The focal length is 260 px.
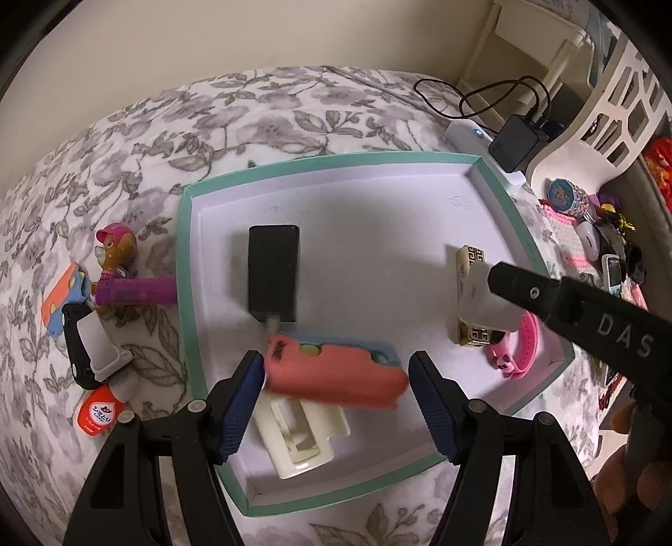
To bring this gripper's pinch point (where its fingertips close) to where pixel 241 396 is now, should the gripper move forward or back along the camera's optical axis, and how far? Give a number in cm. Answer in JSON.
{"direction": "back", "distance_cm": 4.7}

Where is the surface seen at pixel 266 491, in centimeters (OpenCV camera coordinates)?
(-4.5, 13.2, 12.6)

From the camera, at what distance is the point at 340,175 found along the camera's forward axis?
0.678 ft

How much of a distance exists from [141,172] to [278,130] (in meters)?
0.16

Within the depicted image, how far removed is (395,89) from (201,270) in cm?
37.7

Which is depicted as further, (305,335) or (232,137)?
(232,137)

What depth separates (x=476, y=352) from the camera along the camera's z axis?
0.572ft

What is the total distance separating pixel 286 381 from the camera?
0.10 m

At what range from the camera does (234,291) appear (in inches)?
6.68

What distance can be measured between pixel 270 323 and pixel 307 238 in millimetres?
76

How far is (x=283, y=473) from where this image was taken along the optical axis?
10.9 centimetres

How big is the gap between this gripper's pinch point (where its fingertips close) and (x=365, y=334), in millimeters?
45

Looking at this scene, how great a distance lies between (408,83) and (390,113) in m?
0.14

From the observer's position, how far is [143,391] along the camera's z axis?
138 mm

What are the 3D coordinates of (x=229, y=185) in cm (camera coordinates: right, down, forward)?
(-8.3, -8.1, 17.9)

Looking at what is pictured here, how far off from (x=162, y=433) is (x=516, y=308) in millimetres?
188

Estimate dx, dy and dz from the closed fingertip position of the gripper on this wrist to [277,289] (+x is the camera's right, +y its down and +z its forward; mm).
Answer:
(-30, -34, 5)

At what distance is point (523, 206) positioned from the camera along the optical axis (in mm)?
247

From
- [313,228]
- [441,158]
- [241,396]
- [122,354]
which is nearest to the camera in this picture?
[241,396]

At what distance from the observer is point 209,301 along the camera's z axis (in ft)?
0.54

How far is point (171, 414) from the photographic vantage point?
0.14 metres

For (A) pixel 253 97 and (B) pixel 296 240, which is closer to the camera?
(B) pixel 296 240

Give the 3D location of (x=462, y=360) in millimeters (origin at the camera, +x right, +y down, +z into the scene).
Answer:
(95, 53, 171)

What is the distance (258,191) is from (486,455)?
0.714 feet

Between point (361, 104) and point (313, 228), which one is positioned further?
point (361, 104)

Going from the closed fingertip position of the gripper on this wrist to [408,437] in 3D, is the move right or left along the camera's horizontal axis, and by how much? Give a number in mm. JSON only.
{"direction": "right", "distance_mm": 50}

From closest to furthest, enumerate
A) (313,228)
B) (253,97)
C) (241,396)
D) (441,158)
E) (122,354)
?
(241,396)
(122,354)
(313,228)
(441,158)
(253,97)
